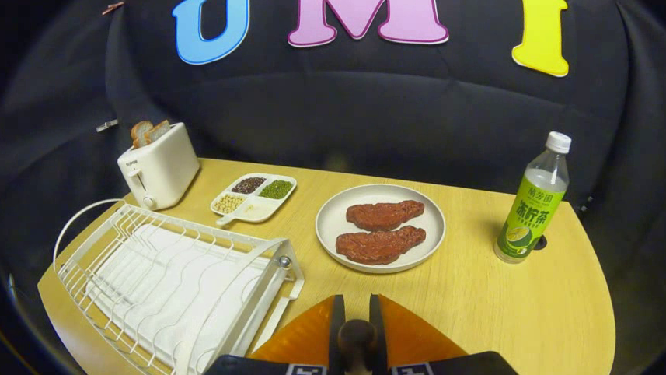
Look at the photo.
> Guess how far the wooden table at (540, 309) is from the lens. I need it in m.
Relative to the camera, the wooden table at (540, 309) sits at a depth of 0.20 meters.
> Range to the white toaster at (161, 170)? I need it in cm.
The depth of the white toaster at (161, 170) is 46 centimeters.
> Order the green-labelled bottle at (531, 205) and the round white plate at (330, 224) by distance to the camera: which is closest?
Of the round white plate at (330, 224) and the green-labelled bottle at (531, 205), the one nearer the lens is the green-labelled bottle.
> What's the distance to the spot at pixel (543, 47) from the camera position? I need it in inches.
From the lens, the spot at pixel (543, 47) is about 12 inches away.
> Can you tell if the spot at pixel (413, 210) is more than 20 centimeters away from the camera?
yep
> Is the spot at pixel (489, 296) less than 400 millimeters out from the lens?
yep
